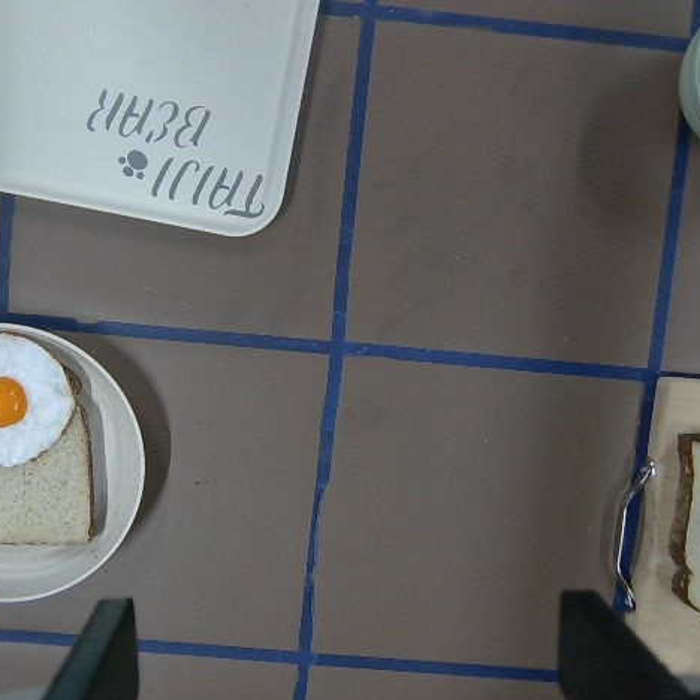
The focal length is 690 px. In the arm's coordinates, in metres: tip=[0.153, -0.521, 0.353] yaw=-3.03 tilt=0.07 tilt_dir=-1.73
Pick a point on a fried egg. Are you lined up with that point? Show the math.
Fried egg: at (8, 403)
Where the gripper would land: (301, 422)
Error right in the image ≈ -0.204 m
Error up in the image ≈ 0.023 m
Image right, in the arm's axes = (cos(yaw), sin(yaw)) = (cos(-3.03), sin(-3.03)) = (-0.994, -0.111)
Image up, in the arm's axes = (-sin(yaw), cos(yaw)) = (0.111, -0.994)
Move = error right · image right + error up · image up = -0.204 · (-0.994, -0.111) + 0.023 · (0.111, -0.994) = (0.205, 0.000) m
New position = tip + move = (0.153, -0.521) + (0.205, 0.000) = (0.358, -0.521) m
Length of the move = √(0.205² + 0.000²) = 0.205 m
Lined up (within 0.02 m)? 0.205 ≥ 0.02, so no
